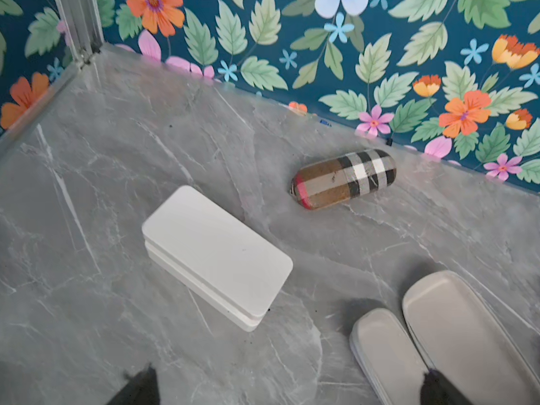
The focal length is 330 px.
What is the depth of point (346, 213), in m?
0.451
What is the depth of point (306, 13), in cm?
43.8
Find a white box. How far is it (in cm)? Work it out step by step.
Pixel: (217, 256)
Edge pixels: (155, 211), (274, 299)
Size in pixels = √((274 − 155)² + (299 − 211)²) = 148 px
Actual size ≈ 14.0 cm
Depth = focal length × actual size / size in pixels = 330 × 14.0 / 148 = 31.2 cm
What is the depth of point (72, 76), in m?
0.456
